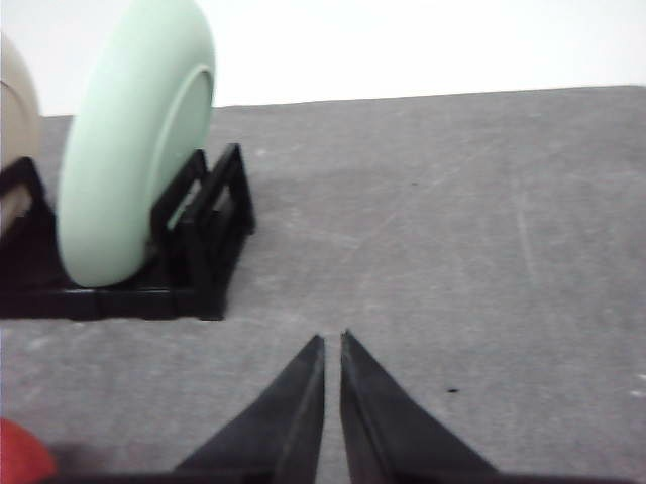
Question: Is the point at column 530, row 338 farther from the camera than the point at column 454, row 287, or is it the other way around?
Answer: The point at column 454, row 287

Question: how far is it the point at column 514, row 324 to the point at column 530, row 338
(Unit: centimeters)
Answer: 1.4 centimeters

Question: how far the point at column 211, row 146 from the point at column 454, row 287
(Unit: centimeters)
Answer: 37.8 centimeters

Question: is the point at column 211, row 146 nearer to camera compared to the point at column 300, row 427
Answer: Nope

Question: Find the distance between the point at column 514, row 324 and the camera. (Unit: centimeters)
Answer: 28.6 centimeters

Question: please estimate depth for the point at column 601, row 445
(Unit: centimeters)
Answer: 21.7 centimeters

